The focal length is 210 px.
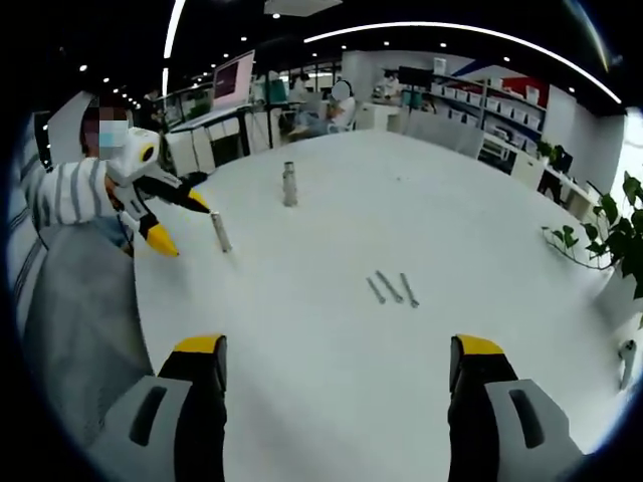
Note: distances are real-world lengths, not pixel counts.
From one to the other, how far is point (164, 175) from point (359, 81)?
5.672 m

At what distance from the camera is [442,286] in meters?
0.243

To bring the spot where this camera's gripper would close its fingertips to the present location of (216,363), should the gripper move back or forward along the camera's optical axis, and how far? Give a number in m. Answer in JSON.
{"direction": "back", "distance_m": 0.066}

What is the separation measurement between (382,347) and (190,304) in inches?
9.02

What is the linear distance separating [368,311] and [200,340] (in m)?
0.181

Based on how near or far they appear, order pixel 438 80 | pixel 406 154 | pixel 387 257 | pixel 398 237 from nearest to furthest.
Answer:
1. pixel 387 257
2. pixel 398 237
3. pixel 406 154
4. pixel 438 80

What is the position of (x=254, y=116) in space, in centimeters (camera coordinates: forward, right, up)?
(174.7, -77.4, 127.7)

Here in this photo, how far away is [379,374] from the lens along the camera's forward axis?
16.7 centimetres

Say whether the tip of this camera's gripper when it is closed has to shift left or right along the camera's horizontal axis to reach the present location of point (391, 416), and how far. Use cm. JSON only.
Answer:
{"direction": "right", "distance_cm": 4.7}

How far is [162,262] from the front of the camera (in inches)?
10.51

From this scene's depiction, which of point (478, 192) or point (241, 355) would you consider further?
point (478, 192)

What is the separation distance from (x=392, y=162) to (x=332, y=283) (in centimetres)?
49.1

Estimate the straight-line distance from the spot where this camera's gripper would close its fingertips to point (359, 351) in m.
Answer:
0.075

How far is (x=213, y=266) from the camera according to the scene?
0.872 feet

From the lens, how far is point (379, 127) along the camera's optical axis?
10.156ft

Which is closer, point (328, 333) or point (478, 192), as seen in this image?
point (328, 333)

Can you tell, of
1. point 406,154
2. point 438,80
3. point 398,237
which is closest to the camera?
point 398,237

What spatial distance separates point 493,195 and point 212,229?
2.300 ft

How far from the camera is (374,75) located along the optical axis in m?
3.933

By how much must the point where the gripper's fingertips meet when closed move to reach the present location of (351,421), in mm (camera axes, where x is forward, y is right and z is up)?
(7, 12, -86)

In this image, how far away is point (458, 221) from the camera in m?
0.357

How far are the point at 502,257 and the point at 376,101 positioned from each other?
5074 millimetres

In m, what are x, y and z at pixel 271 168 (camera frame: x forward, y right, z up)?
(0.546, -0.167, 0.212)

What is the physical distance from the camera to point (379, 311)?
0.220m

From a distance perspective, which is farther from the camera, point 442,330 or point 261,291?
point 261,291

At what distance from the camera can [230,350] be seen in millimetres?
178

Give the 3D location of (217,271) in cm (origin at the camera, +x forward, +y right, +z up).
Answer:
(25.9, -15.6, -3.6)
